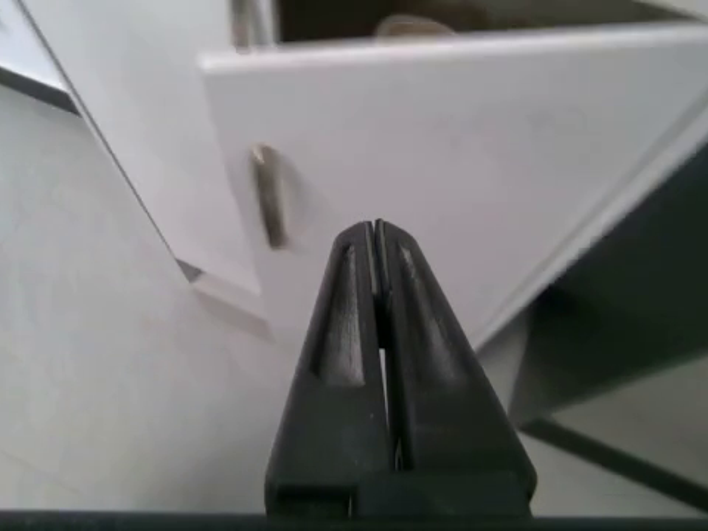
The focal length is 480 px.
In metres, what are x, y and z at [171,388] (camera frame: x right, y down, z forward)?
(-0.383, 0.259, 1.004)

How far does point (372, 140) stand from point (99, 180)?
1085 millimetres

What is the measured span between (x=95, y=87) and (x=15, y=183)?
0.85 metres

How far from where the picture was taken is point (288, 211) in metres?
0.34

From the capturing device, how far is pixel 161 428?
38.54 inches

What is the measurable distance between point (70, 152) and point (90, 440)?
2.286 ft

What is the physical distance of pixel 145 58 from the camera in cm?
43.7

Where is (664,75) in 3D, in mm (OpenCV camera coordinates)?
(174, -106, 273)

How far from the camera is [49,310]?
3.439ft

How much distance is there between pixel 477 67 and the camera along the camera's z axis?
25.1cm

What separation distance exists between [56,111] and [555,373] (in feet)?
4.30

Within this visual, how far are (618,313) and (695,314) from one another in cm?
15.9

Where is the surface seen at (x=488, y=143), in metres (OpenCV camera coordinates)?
(0.085, -0.078, 0.309)

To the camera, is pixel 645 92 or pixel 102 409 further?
pixel 102 409

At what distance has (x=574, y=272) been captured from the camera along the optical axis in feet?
2.82

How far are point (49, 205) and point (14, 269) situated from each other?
0.17m

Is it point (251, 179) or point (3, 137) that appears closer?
point (251, 179)

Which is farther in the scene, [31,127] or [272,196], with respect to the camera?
[31,127]

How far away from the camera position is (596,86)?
0.28m

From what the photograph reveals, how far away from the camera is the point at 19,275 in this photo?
1.07m

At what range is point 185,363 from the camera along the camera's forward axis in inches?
40.12
